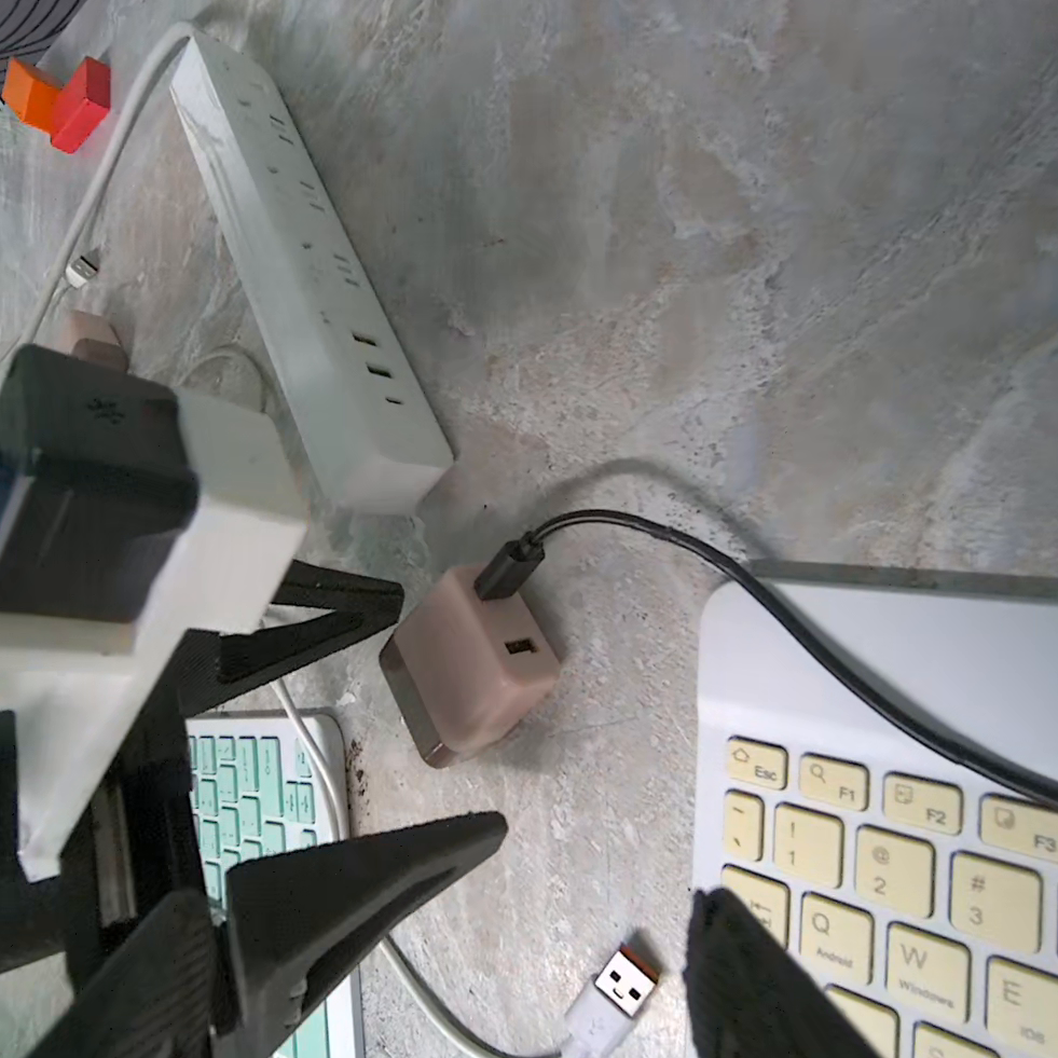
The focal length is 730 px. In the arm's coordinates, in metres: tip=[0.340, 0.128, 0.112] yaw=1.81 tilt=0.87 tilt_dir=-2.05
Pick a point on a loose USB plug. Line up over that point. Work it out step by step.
Loose USB plug: pixel (616, 980)
Spot straight below the gripper: (744, 765)
Gap right in the picture ≈ -0.037 m
Gap up in the picture ≈ -0.061 m
Picture right, in the arm's axes = (cos(yaw), sin(yaw)) = (cos(1.81), sin(1.81)) = (-0.237, 0.972)
Picture up, in the arm's axes = (-sin(yaw), cos(yaw)) = (-0.972, -0.237)
Move = gap right × picture right + gap up × picture up = -0.037 × (-0.237, 0.972) + (-0.061) × (-0.972, -0.237) = (0.068, -0.022) m
Goal = tip + move = (0.340, 0.128) + (0.068, -0.022) = (0.408, 0.106) m
Length of the move = √(0.068² + (-0.022)²) = 0.071 m
Lined up already (within 0.02 m)? 0.071 ≥ 0.02, so no
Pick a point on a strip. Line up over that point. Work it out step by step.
Strip: pixel (307, 260)
Spot straight below the gripper: (744, 765)
Gap right in the picture ≈ -0.140 m
Gap up in the picture ≈ 0.145 m
Picture right, in the arm's axes = (cos(yaw), sin(yaw)) = (cos(1.81), sin(1.81)) = (-0.237, 0.972)
Picture up, in the arm's axes = (-sin(yaw), cos(yaw)) = (-0.972, -0.237)
Move = gap right × picture right + gap up × picture up = -0.140 × (-0.237, 0.972) + 0.145 × (-0.972, -0.237) = (-0.108, -0.170) m
Goal = tip + move = (0.340, 0.128) + (-0.108, -0.170) = (0.232, -0.042) m
Length of the move = √((-0.108)² + (-0.170)²) = 0.201 m
Lined up already (within 0.02 m)? 0.201 ≥ 0.02, so no
